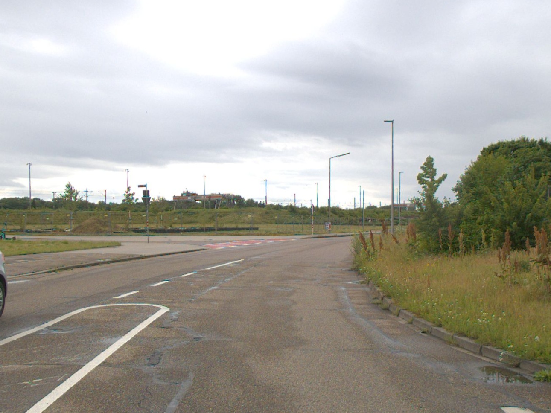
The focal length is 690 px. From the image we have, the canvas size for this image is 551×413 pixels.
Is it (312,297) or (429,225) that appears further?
(429,225)

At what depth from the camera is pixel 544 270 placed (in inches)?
521

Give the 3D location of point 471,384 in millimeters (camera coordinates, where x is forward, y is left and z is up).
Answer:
(6417, -1820, -1575)

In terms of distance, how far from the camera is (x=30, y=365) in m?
6.76

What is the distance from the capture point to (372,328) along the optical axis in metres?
9.73

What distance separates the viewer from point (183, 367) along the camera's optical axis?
683 cm

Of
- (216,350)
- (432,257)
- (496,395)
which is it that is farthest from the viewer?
(432,257)

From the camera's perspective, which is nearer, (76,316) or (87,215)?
(76,316)

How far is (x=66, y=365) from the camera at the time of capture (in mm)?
6792

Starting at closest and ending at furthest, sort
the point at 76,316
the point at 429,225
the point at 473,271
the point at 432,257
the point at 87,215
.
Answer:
the point at 76,316 < the point at 473,271 < the point at 432,257 < the point at 429,225 < the point at 87,215

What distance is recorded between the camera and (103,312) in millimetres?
10667

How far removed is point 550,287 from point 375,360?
6548 millimetres

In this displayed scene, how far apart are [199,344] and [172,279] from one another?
9001mm

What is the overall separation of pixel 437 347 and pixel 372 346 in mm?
779

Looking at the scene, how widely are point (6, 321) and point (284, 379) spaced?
502 cm

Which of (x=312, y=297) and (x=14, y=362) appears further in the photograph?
(x=312, y=297)

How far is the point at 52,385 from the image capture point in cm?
605

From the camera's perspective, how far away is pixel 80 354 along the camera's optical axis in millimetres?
7345

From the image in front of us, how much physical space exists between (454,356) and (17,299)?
671 cm

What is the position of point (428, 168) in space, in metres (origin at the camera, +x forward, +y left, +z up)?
(45.94, -10.11, 2.38)

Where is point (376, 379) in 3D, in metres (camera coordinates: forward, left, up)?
(6.57, -0.96, -1.57)

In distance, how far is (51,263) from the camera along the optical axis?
20.8m

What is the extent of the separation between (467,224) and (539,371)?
16614 mm
